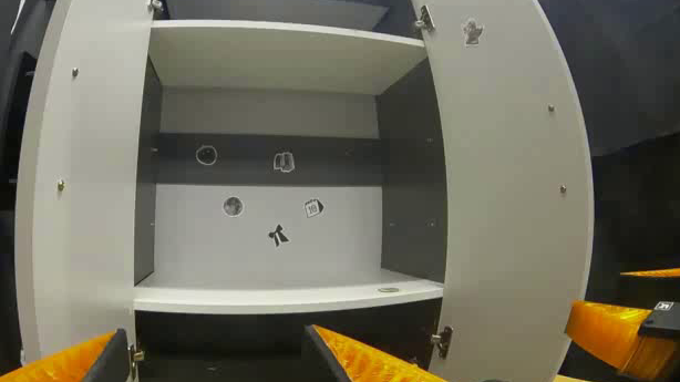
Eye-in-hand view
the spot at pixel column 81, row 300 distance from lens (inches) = 8.7
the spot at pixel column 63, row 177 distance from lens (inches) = 7.8
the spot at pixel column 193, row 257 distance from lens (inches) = 25.6
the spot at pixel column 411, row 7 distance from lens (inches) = 22.2
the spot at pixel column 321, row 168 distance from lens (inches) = 28.9
